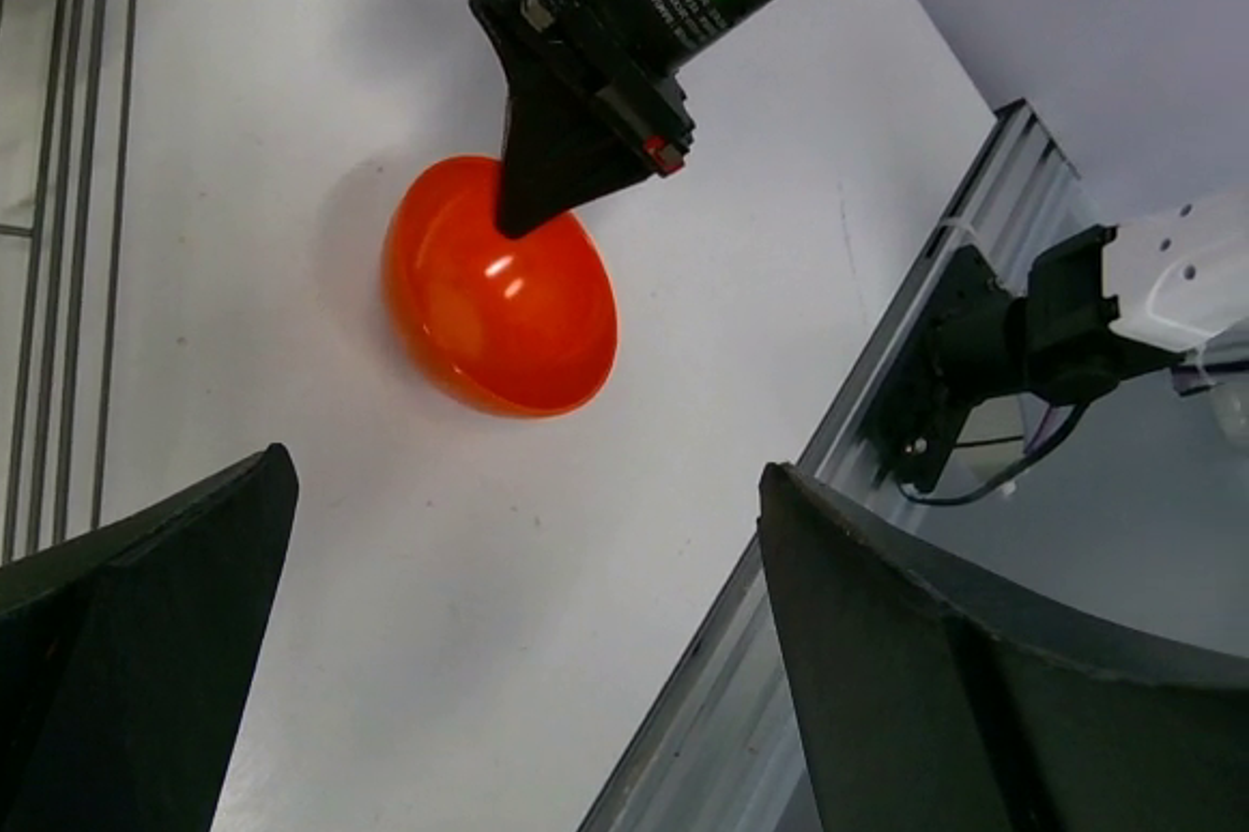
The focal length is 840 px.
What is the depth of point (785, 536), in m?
0.13
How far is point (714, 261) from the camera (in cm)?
50.1
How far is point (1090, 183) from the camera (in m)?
0.74
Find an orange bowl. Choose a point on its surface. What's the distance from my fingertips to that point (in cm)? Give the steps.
Where the fingertips would meet: pixel (524, 477), depth ≈ 14.9 cm
Orange bowl: pixel (506, 319), depth ≈ 38.7 cm
Ahead = object depth − fingertip depth = 38.7 − 14.9 = 23.8 cm
Right of the fingertips ≈ -1.8 cm
Down from the fingertips ≈ -4.4 cm
Distance = √(ahead² + right² + down²) = √(23.8² + (-1.8)² + (-4.4)²) = 24.3 cm
